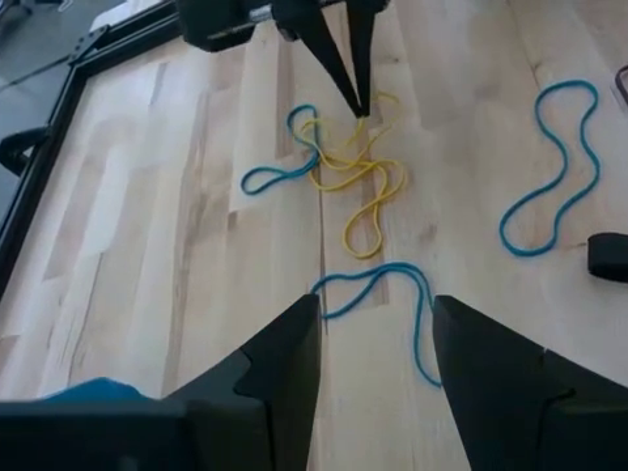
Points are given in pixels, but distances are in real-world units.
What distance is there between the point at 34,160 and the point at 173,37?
0.236 metres

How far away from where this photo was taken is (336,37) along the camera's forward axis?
0.432 meters

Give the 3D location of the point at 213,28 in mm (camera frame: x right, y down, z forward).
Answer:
(-60, -125, 260)

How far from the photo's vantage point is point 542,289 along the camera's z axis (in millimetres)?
233

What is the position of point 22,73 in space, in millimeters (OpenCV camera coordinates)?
(-2088, -1162, 3162)

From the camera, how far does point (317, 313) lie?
0.323 ft

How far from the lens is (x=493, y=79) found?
1.055 feet

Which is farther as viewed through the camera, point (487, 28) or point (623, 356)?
point (487, 28)

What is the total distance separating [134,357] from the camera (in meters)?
0.337

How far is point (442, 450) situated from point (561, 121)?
0.742 feet

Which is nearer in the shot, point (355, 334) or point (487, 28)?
point (355, 334)

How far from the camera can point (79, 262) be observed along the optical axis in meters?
0.427

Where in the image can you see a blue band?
(373,278)

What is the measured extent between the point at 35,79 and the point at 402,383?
3.630 metres

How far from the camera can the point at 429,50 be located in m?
0.366

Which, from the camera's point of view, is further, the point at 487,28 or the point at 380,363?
the point at 487,28

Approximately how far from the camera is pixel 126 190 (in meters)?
0.454

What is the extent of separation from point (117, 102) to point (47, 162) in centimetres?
11.2
